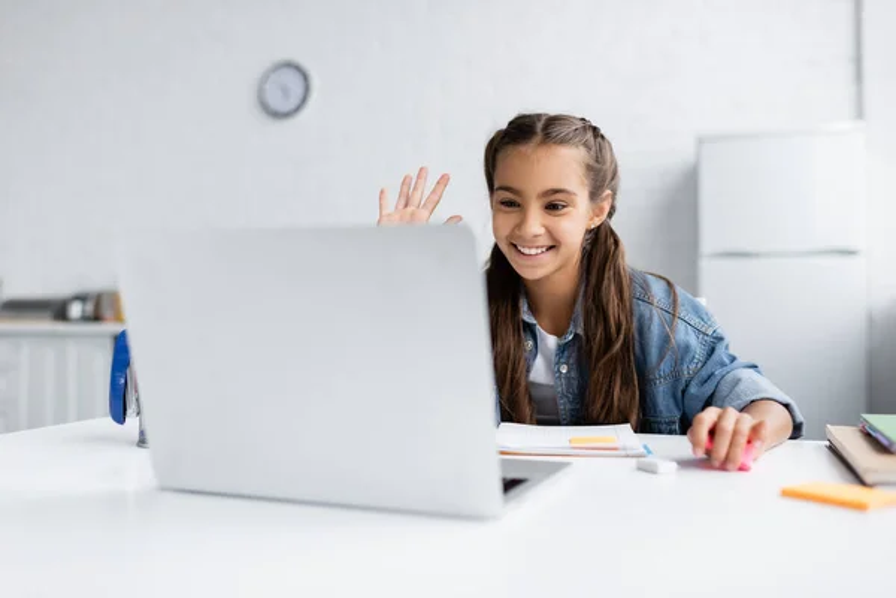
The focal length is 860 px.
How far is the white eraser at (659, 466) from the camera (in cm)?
95.4
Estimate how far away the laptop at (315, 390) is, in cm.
75.7
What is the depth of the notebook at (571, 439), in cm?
111.6
